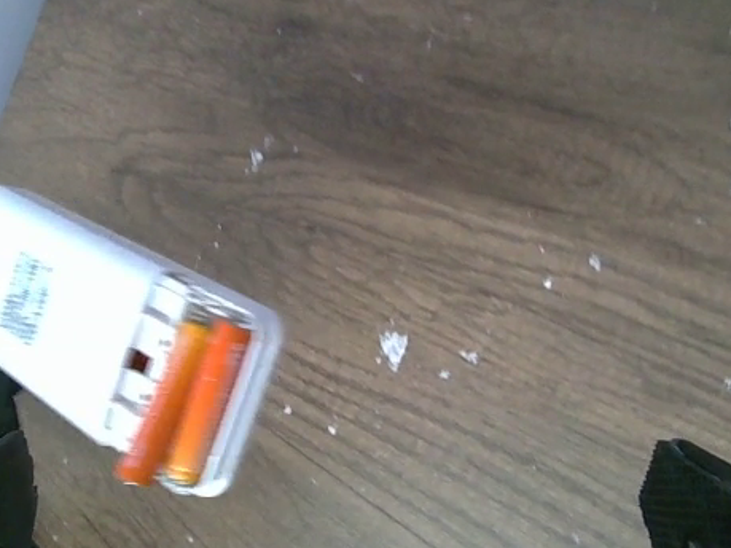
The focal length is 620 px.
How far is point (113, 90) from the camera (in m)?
0.512
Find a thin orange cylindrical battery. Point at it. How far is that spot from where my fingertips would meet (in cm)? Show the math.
Where the fingertips would meet: at (360, 479), depth ≈ 9.5 cm
Thin orange cylindrical battery: at (136, 469), depth ≈ 15.7 cm
Ahead = object depth − fingertip depth = 15.7 − 9.5 = 6.2 cm
Right of the fingertips ≈ -5.6 cm
Down from the fingertips ≈ 2.0 cm
Distance = √(ahead² + right² + down²) = √(6.2² + (-5.6)² + 2.0²) = 8.6 cm
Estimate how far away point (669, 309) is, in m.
0.266
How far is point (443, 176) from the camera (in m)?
0.335
